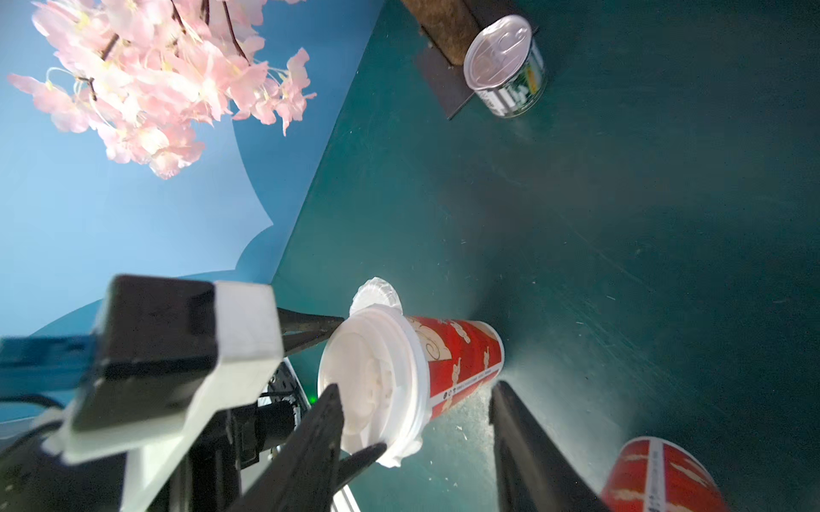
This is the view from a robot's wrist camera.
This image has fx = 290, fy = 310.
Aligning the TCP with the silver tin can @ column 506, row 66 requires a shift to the right.
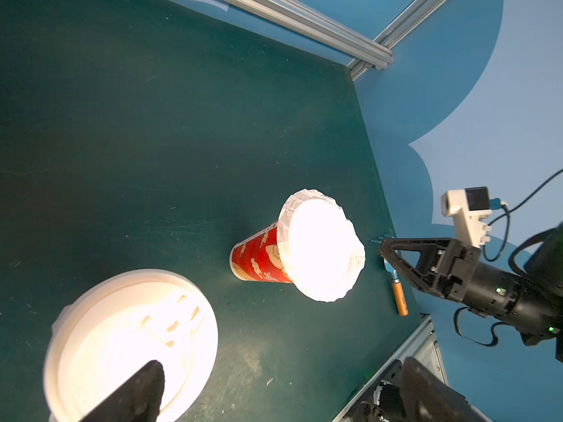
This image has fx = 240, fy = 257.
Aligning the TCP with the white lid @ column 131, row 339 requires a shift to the left.
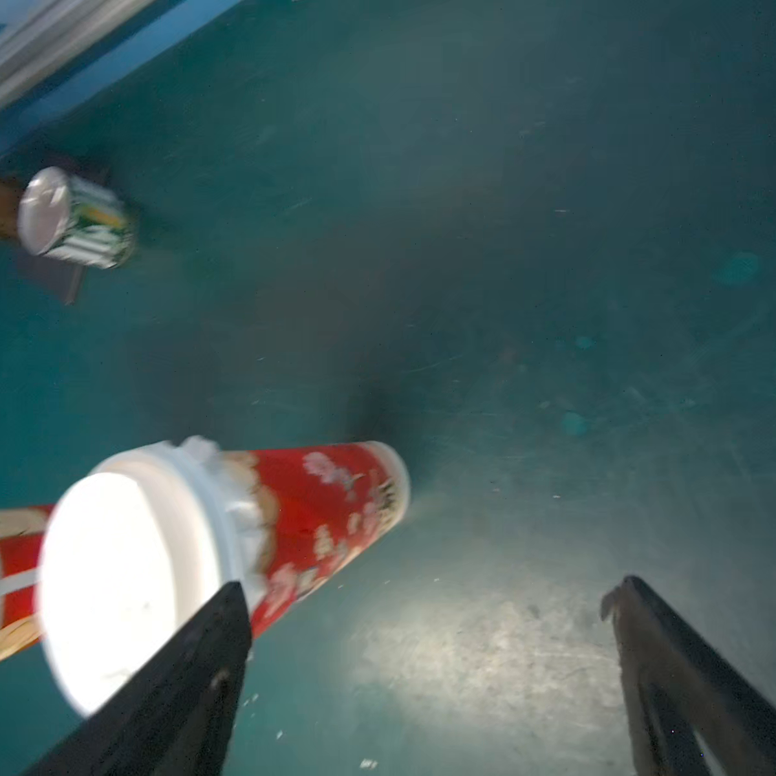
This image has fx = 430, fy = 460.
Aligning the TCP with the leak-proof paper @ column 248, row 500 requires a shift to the left.
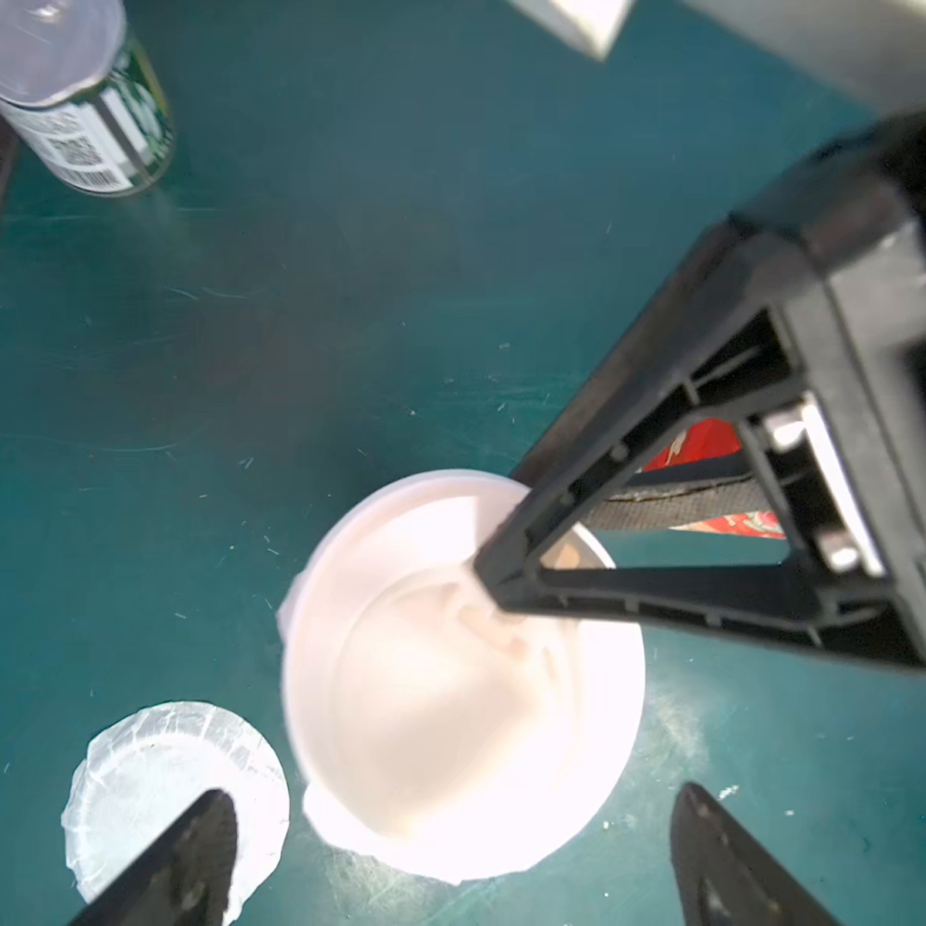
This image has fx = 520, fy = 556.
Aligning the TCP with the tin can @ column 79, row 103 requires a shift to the left.
